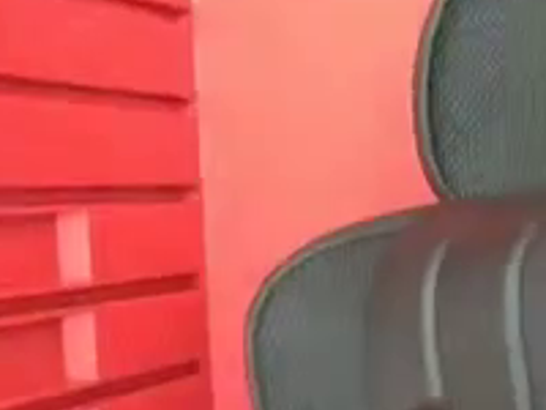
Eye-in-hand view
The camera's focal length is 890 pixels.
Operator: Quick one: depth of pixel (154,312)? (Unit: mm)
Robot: Approximately 292 millimetres
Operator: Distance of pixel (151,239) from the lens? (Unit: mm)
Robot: Approximately 294 millimetres
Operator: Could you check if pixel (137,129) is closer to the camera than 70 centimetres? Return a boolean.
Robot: True
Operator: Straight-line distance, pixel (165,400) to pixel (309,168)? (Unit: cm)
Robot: Approximately 8.8 centimetres
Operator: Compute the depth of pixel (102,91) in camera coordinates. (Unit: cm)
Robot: Approximately 28.5 centimetres
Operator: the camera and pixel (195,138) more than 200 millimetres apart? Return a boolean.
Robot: True
